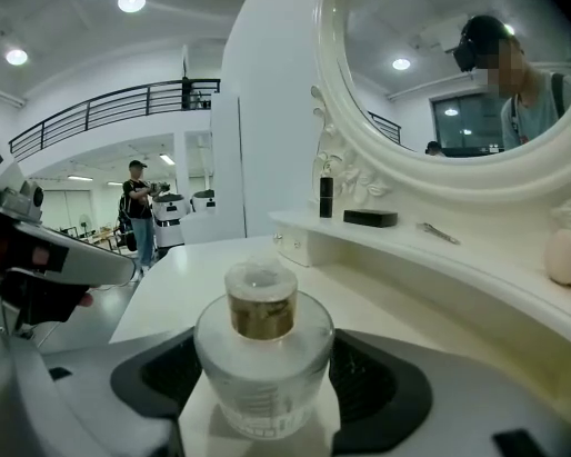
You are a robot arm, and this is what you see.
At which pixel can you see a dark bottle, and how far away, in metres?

(326, 196), 0.3 meters

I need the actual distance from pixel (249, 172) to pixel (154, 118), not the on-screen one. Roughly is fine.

3.0 meters.

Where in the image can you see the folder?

I can't tell, because I don't see any folder.

